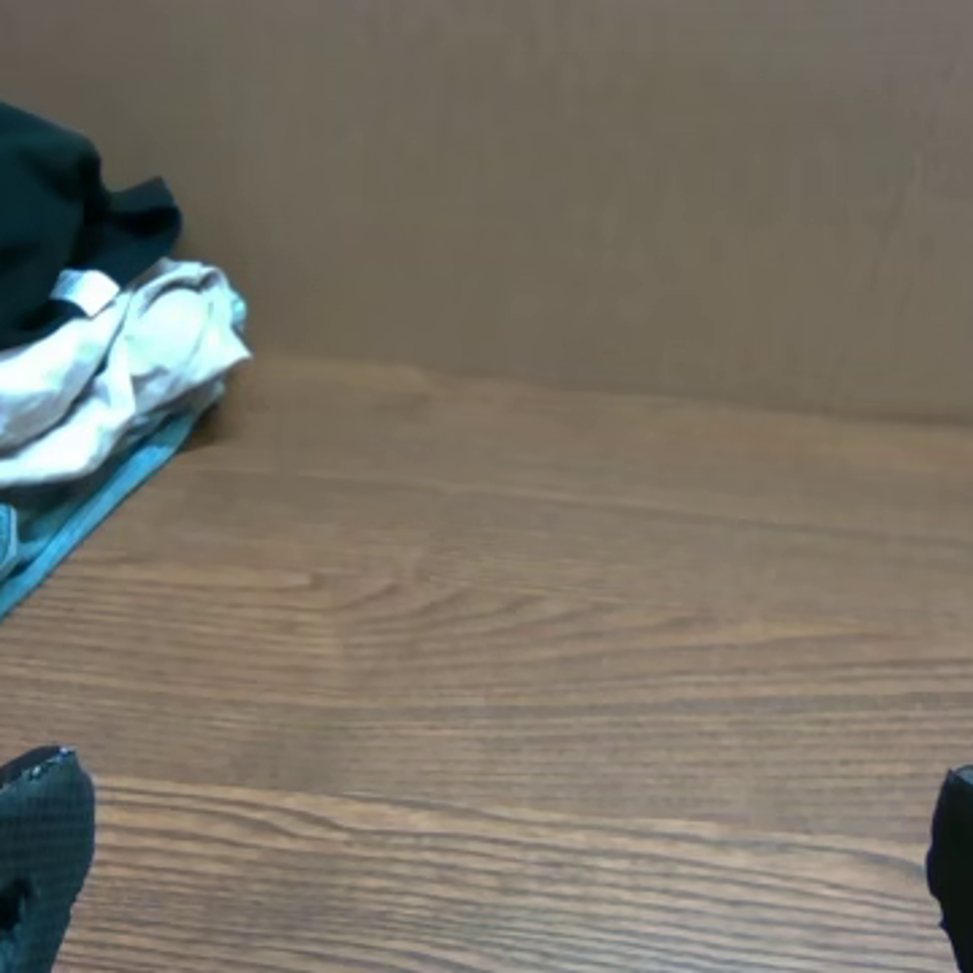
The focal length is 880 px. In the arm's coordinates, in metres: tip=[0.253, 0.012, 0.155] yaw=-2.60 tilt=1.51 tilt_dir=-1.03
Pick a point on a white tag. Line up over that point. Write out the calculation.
White tag: pixel (87, 287)
Going straight down, the gripper lands: below the image
Gap right in the image ≈ -0.202 m
Gap up in the image ≈ 0.345 m
Image right, in the arm's axes = (cos(yaw), sin(yaw)) = (cos(-2.60), sin(-2.60)) = (-0.857, -0.516)
Image up, in the arm's axes = (-sin(yaw), cos(yaw)) = (0.516, -0.857)
Move = gap right × image right + gap up × image up = -0.202 × (-0.857, -0.516) + 0.345 × (0.516, -0.857) = (0.351, -0.191) m
Target = tip + move = (0.253, 0.012) + (0.351, -0.191) = (0.604, -0.179) m
Distance to move = √(0.351² + (-0.191)²) = 0.400 m
Already lined up (within 0.02 m)? 0.400 ≥ 0.02, so no
